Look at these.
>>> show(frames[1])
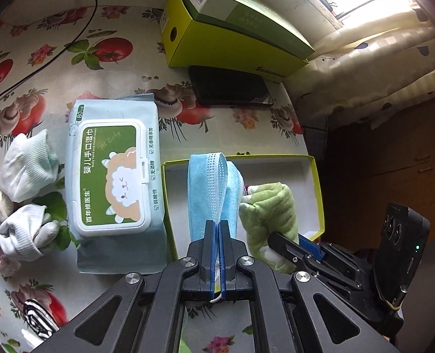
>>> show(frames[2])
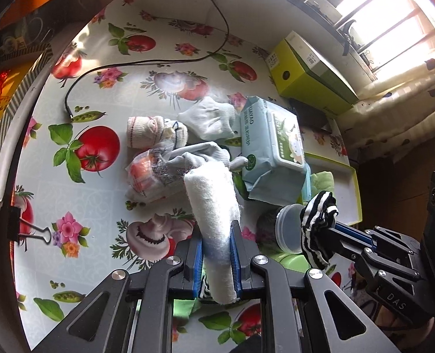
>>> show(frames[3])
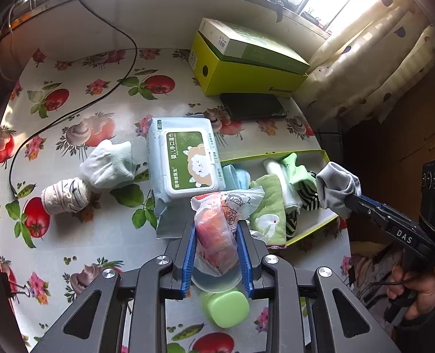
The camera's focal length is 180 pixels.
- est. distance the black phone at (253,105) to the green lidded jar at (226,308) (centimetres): 39
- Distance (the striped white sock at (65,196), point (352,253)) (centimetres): 120
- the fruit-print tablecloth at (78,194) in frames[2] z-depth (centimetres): 18
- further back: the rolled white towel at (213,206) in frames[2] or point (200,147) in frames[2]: point (200,147) in frames[2]
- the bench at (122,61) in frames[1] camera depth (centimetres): 20
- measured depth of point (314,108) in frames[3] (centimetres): 51
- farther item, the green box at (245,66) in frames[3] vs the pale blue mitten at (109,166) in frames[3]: green box
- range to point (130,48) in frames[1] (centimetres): 21
